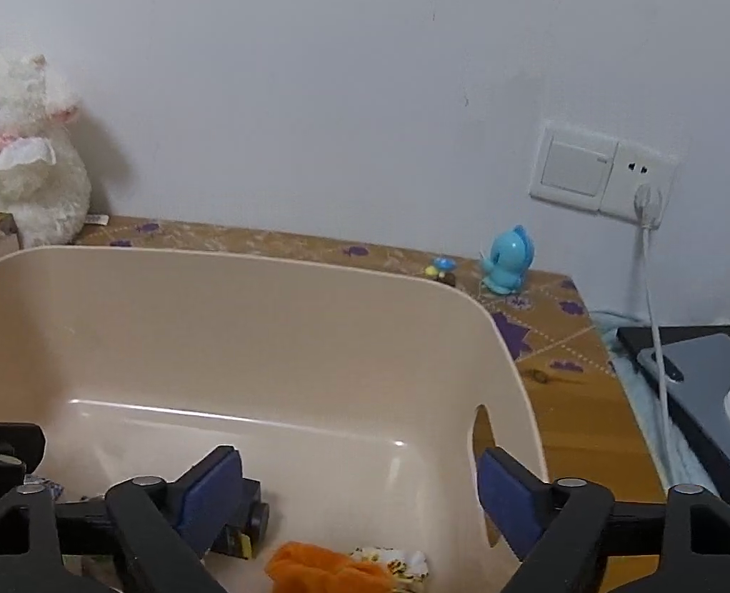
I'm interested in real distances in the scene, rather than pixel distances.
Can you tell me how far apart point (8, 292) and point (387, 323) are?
0.24 metres

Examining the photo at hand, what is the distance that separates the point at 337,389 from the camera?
335 mm

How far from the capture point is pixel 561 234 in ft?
1.99

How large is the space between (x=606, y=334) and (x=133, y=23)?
2.197 feet

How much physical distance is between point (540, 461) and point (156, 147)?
1.856ft

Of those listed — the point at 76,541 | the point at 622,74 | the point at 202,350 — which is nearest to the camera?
the point at 76,541

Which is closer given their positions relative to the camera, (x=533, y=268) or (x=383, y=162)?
(x=383, y=162)

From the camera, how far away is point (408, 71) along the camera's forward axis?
20.81 inches

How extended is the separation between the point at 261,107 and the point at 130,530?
54.8cm

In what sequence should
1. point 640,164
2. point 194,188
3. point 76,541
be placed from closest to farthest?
point 76,541 → point 640,164 → point 194,188

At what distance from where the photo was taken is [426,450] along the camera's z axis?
325mm

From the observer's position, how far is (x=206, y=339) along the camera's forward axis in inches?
12.67

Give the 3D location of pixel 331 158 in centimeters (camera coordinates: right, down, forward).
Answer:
(-3.8, -15.4, 58.2)

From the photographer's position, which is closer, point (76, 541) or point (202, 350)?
point (76, 541)

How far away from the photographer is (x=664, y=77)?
497mm

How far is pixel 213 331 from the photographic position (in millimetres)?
319

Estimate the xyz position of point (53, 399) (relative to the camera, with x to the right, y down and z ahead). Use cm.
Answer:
(-21.8, 6.8, 32.4)

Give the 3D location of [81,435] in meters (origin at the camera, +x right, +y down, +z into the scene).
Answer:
(-0.194, 0.091, 0.318)

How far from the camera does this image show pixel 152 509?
81 mm

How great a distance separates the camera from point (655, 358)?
542 millimetres

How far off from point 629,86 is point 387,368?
1.433 feet

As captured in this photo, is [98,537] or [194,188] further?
[194,188]

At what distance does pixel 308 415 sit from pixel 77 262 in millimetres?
179
